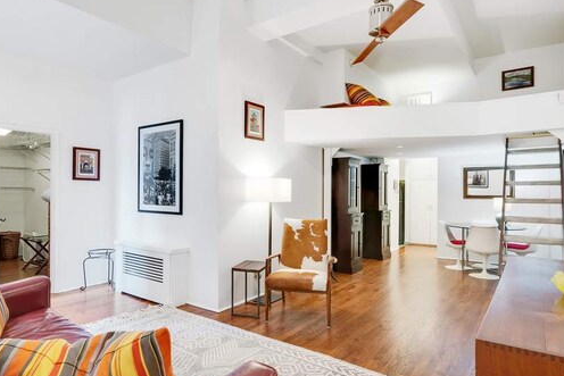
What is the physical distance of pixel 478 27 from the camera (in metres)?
5.36

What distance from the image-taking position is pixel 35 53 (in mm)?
3863

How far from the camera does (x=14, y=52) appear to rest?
3816 millimetres

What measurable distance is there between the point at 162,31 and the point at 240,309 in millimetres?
2961

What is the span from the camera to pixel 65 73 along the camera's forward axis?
4.38 metres

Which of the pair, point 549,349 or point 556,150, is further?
point 556,150

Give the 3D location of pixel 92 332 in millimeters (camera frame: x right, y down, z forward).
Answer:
(-1631, 1243, 3032)

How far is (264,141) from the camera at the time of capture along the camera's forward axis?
14.7 feet

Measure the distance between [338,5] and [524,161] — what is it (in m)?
4.03

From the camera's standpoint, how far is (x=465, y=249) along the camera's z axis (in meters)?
5.96

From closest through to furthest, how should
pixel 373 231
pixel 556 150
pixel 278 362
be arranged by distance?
pixel 278 362
pixel 556 150
pixel 373 231

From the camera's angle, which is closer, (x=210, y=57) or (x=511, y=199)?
(x=210, y=57)

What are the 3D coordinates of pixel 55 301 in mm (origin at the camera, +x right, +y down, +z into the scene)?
(-2507, 1255, 3883)

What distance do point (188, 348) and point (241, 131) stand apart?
2.33 metres

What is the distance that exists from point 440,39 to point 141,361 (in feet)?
17.8

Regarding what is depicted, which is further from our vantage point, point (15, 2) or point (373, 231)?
point (373, 231)

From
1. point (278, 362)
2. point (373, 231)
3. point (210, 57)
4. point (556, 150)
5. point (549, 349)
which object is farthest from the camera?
point (373, 231)

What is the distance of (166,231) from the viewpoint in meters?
4.24

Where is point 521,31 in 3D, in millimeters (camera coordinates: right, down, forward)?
(3317, -2172, 5518)

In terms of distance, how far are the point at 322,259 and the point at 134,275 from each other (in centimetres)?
219

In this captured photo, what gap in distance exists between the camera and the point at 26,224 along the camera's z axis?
673 centimetres

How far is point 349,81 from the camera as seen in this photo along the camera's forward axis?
5752 mm

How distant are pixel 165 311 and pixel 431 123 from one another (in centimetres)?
371
